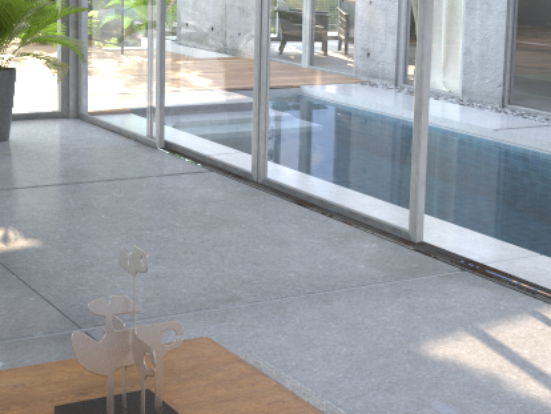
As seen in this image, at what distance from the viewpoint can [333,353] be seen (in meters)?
5.02

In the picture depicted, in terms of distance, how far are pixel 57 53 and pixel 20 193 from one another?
11.0 ft

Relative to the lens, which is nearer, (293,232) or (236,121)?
(293,232)

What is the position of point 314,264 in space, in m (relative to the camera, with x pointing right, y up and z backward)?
(0.21, -0.30, -6.34)

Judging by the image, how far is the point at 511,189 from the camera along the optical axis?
8.64 metres

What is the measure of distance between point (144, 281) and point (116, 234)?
95cm

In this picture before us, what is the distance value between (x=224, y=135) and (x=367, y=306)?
3339mm

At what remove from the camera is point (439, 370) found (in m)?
4.86

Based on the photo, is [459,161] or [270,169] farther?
[459,161]

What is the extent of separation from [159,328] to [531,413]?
5.60 feet

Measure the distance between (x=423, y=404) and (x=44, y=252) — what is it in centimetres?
268

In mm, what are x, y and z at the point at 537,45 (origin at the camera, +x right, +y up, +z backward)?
(2615, 1613, -11761)

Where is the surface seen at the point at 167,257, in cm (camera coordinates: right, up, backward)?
(-58, -27, -639)

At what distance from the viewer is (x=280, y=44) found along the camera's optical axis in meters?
7.91

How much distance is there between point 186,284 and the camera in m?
5.92

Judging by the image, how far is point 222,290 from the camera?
230 inches

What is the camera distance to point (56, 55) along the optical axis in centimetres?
1087

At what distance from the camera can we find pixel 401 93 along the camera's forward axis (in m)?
6.80

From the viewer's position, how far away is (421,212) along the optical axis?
6.78 metres

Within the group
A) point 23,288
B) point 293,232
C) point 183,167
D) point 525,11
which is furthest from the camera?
point 525,11

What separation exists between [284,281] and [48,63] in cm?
422

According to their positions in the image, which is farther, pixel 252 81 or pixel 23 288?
pixel 252 81

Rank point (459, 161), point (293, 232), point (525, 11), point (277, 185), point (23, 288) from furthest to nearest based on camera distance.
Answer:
point (525, 11) > point (459, 161) > point (277, 185) > point (293, 232) > point (23, 288)
